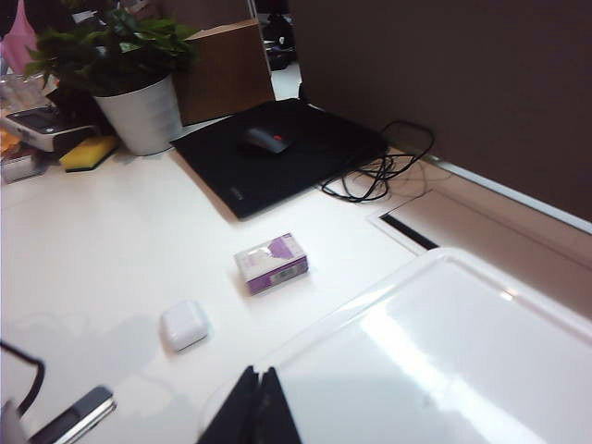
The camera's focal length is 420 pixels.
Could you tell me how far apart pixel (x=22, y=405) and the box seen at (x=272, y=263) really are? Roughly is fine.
28 centimeters.

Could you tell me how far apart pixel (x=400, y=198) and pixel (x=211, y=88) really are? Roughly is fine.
54 centimeters.

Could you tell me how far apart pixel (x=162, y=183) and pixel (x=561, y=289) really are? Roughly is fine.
62 centimeters.

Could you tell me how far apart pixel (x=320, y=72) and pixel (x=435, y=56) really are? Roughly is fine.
30 centimeters.

